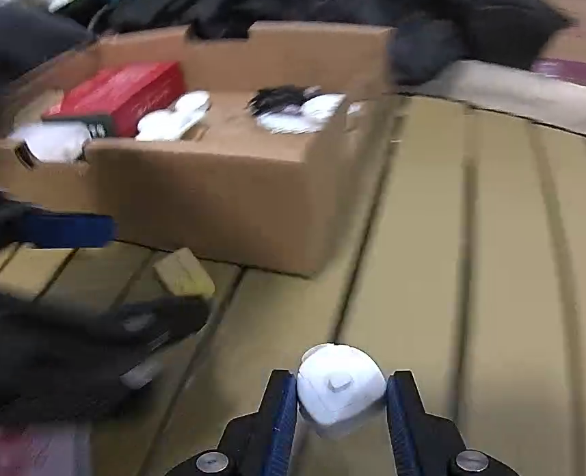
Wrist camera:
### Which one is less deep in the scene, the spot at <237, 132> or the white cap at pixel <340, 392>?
white cap at pixel <340, 392>

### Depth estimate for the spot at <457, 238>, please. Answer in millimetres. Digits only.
225

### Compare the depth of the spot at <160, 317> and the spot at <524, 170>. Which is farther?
spot at <524, 170>

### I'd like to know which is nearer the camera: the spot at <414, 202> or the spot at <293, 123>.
spot at <414, 202>

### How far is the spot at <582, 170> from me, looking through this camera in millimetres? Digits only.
270

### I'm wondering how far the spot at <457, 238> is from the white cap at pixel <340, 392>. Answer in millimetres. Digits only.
143

